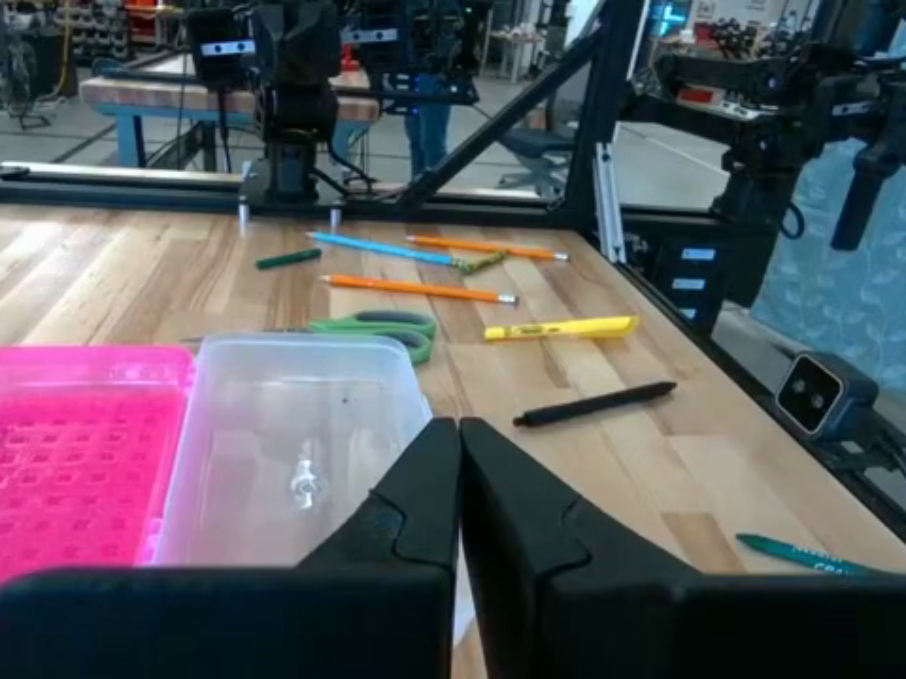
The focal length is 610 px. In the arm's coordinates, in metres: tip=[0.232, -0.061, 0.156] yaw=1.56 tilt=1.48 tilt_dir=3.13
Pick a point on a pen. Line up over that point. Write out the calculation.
Pen: pixel (565, 412)
Spot straight below the gripper: below the picture
Error right in the picture ~ 0.109 m
Error up in the picture ~ 0.268 m
Picture right, in the arm's axes = (cos(yaw), sin(yaw)) = (cos(1.56), sin(1.56)) = (0.011, 1.000)
Picture up, in the arm's axes = (-sin(yaw), cos(yaw)) = (-1.000, 0.011)
Move = error right * picture right + error up * picture up = 0.109 * (0.011, 1.000) + 0.268 * (-1.000, 0.011) = (-0.267, 0.112) m
New position = tip + move = (0.232, -0.061) + (-0.267, 0.112) = (-0.035, 0.051) m
Length of the move = sqrt((-0.267)**2 + 0.112**2) = 0.290 m
Already lined up (within 0.02 m)? 0.290 >= 0.02, so no
